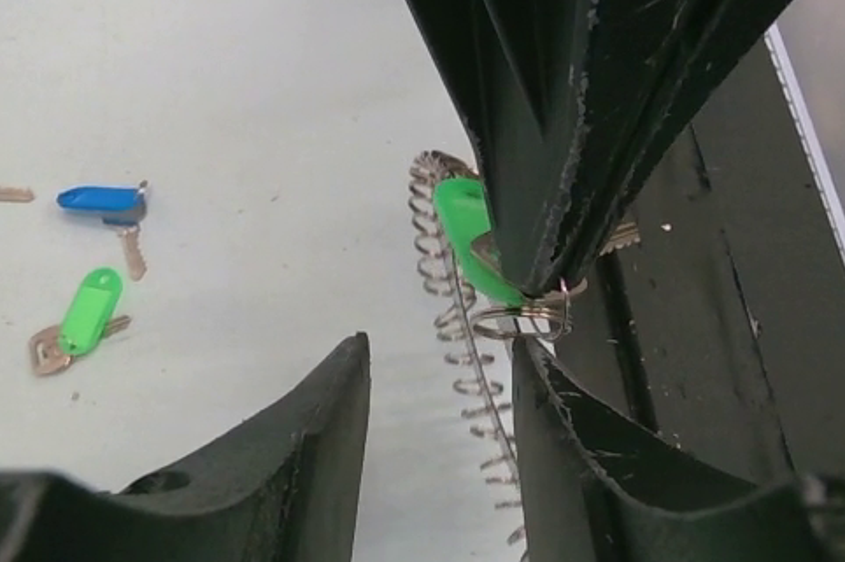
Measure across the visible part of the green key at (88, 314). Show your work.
True size ≈ 4.9 cm
Edge pixels: (70, 354), (111, 268)
Apparent size = √((111 − 70)² + (354 − 268)²) = 95 px
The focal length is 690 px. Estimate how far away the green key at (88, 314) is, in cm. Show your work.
Depth = focal length × true size ÷ apparent size = 690 × 4.9 ÷ 95 = 35.6 cm
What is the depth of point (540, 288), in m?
0.13
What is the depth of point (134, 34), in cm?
41.4
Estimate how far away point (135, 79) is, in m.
0.41
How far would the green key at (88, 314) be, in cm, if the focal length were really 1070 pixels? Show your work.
Depth = focal length × true size ÷ apparent size = 1070 × 4.9 ÷ 95 = 55.2 cm
